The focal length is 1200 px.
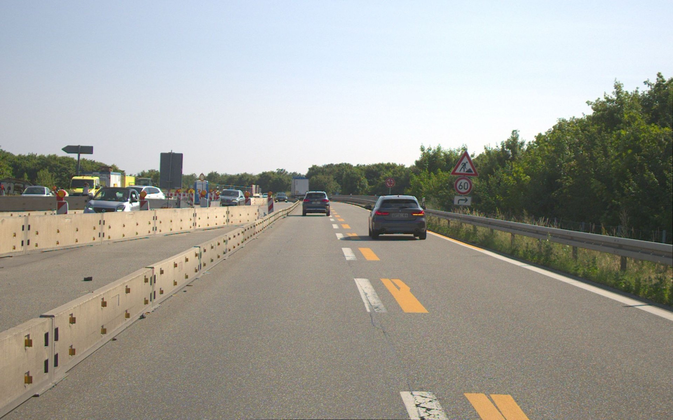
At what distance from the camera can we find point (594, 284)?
64.9 ft

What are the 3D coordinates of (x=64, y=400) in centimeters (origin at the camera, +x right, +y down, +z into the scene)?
(-190, 137, 847)

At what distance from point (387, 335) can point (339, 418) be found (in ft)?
15.3

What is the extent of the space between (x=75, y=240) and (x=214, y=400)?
22188 mm

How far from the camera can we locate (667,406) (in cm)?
860

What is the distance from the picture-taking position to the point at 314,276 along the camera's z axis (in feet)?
68.6

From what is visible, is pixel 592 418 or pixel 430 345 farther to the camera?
pixel 430 345

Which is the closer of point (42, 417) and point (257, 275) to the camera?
point (42, 417)

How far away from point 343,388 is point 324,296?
7.87 metres

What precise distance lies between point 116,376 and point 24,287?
28.5 feet

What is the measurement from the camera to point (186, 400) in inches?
333

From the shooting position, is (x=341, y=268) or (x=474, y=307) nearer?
(x=474, y=307)

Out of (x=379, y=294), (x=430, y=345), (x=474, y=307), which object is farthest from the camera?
(x=379, y=294)

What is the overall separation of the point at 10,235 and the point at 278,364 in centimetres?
1675

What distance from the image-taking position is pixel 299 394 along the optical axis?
8773 millimetres

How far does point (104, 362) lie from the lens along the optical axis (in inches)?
406

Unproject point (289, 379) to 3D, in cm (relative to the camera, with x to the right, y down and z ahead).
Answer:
(-36, 136, 948)

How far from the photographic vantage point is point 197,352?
35.9 feet

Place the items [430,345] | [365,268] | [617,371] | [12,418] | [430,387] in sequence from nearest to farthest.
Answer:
[12,418]
[430,387]
[617,371]
[430,345]
[365,268]

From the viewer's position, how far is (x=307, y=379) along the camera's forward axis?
373 inches

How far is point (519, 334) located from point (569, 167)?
34.8 m

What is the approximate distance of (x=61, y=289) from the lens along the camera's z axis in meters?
17.7

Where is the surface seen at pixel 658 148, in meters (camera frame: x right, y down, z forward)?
(8.86, -1.55, 32.82)
